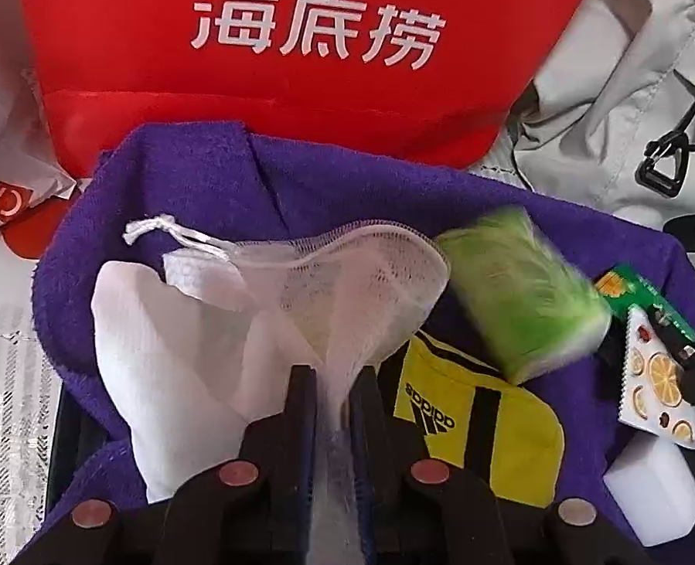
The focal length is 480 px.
Looking at this photo, what's the depth of the green tissue pack @ (x=523, y=294)? Answer in cm. Leave out the unit.
Answer:
19.2
What distance is the purple towel @ (x=338, y=185) from the camera at? Answer in cm. Leave out the unit.
Answer:
20.5
Tell me how far into the scene the white sponge block @ (x=655, y=495) sits, measured from the camera. Answer in cm. Leave out the unit.
Answer:
16.7
Not the pixel distance, the real one: how far is the green tissue pack @ (x=523, y=294) from the white sponge block @ (x=655, y=495)? Answer in cm. Leave out the unit.
Answer:
11.7
